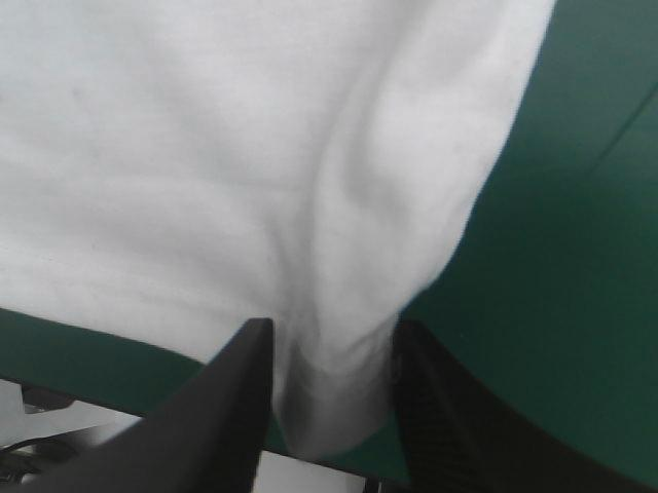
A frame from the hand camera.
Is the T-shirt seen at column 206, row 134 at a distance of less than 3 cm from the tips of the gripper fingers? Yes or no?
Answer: No.
